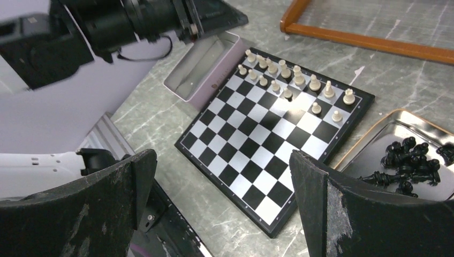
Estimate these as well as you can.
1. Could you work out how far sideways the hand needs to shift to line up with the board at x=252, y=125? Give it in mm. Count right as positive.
+47
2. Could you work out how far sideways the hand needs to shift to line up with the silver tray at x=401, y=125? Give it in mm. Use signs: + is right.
+263
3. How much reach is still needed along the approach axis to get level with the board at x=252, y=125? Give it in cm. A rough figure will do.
21
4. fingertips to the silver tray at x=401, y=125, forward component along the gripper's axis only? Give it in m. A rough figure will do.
0.15
